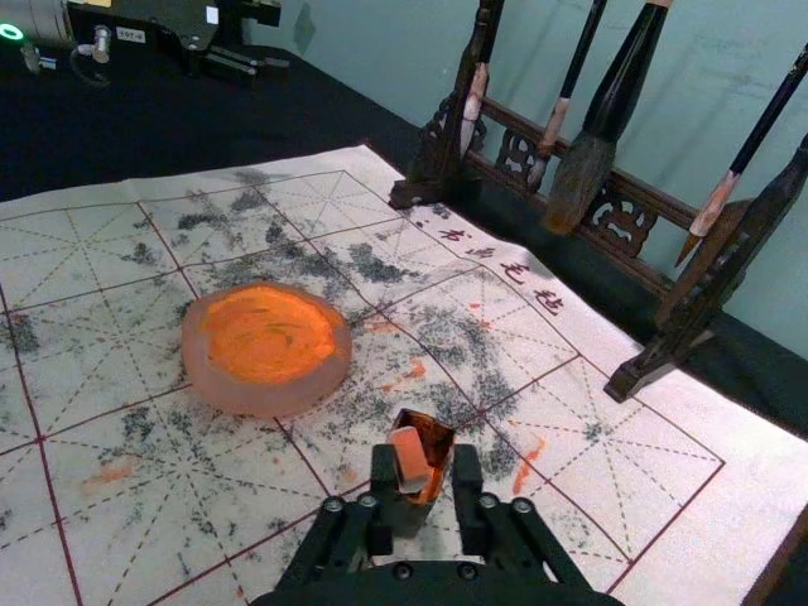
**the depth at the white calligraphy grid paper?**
~218 mm.

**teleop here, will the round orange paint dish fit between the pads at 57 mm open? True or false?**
False.

